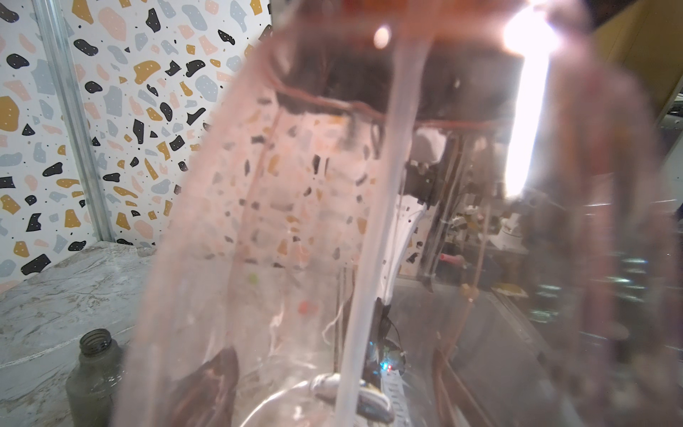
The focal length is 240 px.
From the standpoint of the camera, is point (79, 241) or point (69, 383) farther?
point (79, 241)

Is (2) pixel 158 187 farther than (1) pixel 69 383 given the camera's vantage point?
Yes

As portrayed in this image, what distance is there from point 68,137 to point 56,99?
8.6 centimetres

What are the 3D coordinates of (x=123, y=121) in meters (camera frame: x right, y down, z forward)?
(-0.594, -0.265, 0.663)

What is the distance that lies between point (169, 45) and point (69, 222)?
0.526m

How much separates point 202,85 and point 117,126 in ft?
0.890

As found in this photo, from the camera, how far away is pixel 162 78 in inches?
24.87

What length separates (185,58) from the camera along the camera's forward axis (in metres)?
0.618

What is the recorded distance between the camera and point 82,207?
683mm

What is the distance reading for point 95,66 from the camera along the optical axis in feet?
2.008

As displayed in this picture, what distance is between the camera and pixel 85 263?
2.022 ft

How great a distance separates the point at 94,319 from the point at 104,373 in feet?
0.961

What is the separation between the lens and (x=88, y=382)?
27.6cm

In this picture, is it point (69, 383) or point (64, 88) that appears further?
point (64, 88)

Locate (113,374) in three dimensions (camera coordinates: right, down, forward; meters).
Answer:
(-0.274, 0.174, 0.291)

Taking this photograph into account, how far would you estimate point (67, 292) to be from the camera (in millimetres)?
529

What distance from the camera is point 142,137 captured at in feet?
2.231

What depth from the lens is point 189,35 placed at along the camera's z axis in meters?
0.600

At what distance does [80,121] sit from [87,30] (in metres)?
0.210

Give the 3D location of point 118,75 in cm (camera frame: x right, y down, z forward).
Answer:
(-57.3, -36.0, 62.4)

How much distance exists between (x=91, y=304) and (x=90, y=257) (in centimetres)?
19.1
